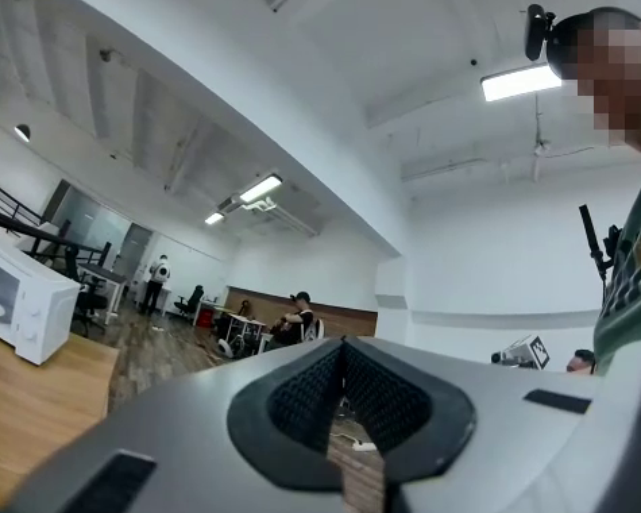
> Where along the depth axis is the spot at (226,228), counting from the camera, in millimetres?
The camera is 6252 millimetres from the spot at (226,228).
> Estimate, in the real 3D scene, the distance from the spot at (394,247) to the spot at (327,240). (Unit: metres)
Straight line: 1.846 metres.
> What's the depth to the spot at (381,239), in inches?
Approximately 87.7 inches.
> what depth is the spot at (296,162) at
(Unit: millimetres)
I'd say 1373 millimetres.
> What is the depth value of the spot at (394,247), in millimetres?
The spot at (394,247) sits about 2319 millimetres away.
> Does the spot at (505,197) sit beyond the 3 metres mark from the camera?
no
